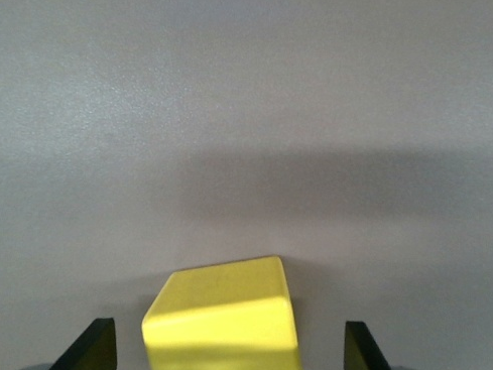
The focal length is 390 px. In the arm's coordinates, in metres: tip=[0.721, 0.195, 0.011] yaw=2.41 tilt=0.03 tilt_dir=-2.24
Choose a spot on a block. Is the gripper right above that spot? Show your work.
Block: at (220, 336)
Going straight down, the gripper lands at: (233, 331)
Error right in the picture ≈ -0.001 m
Error up in the picture ≈ 0.015 m
Picture right, in the arm's axes = (cos(yaw), sin(yaw)) = (cos(2.41), sin(2.41)) = (-0.744, 0.668)
Picture up, in the arm's axes = (-sin(yaw), cos(yaw)) = (-0.668, -0.744)
Move = error right * picture right + error up * picture up = -0.001 * (-0.744, 0.668) + 0.015 * (-0.668, -0.744) = (-0.009, -0.012) m
Target = tip + move = (0.721, 0.195) + (-0.009, -0.012) = (0.712, 0.183) m
Distance to move = sqrt((-0.009)^2 + (-0.012)^2) = 0.015 m
Lined up (within 0.02 m)? 0.015 < 0.02, so yes
